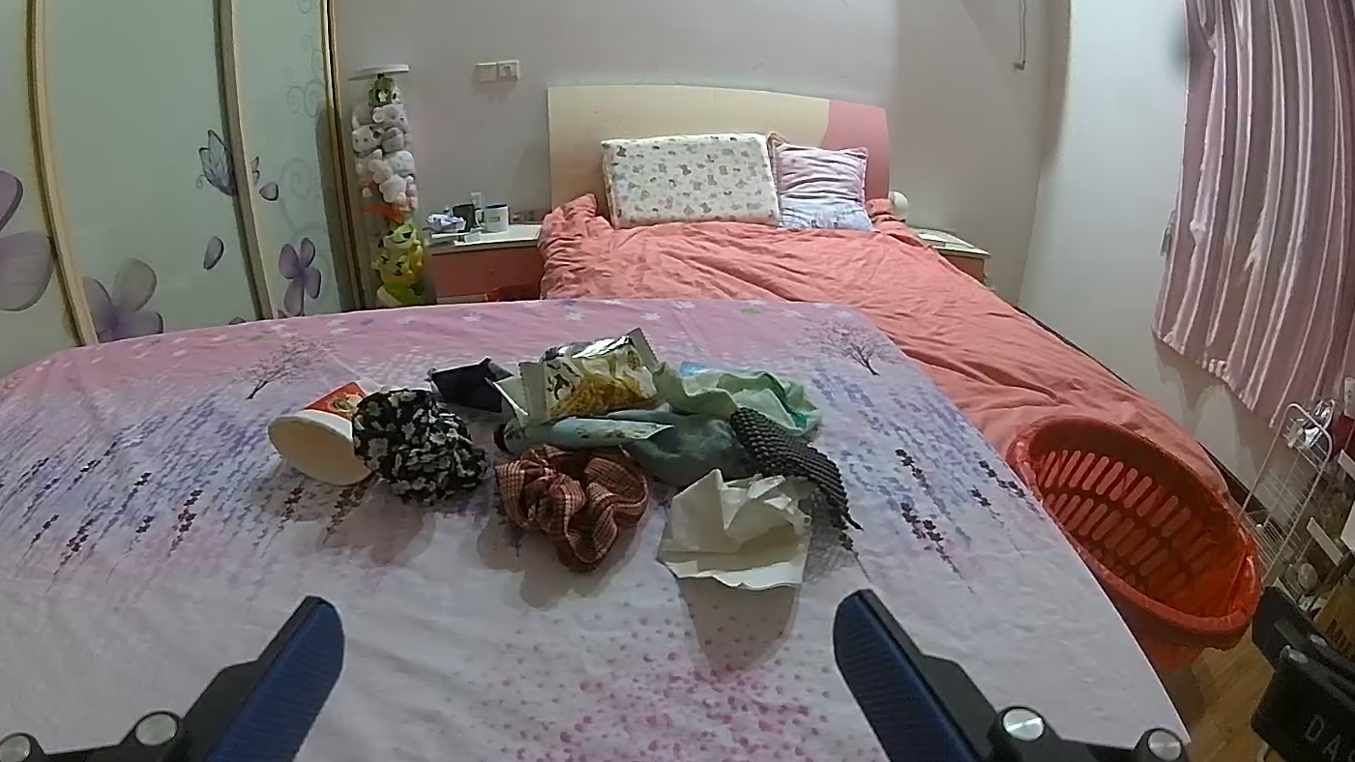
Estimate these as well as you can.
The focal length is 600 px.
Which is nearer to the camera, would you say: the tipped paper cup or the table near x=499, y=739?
the table
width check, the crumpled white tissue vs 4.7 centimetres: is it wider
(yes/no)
yes
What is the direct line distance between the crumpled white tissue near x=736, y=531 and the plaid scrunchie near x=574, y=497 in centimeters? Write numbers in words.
eight centimetres
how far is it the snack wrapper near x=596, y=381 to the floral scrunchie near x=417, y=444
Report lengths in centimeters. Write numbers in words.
thirteen centimetres
